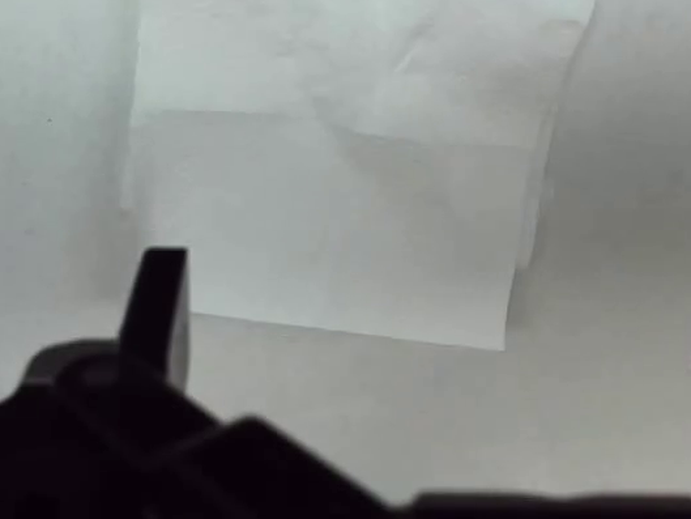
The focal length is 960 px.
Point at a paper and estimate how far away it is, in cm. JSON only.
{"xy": [350, 75], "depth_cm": 48.6}
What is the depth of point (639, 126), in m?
0.506
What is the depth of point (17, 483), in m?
0.112
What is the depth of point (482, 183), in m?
0.518
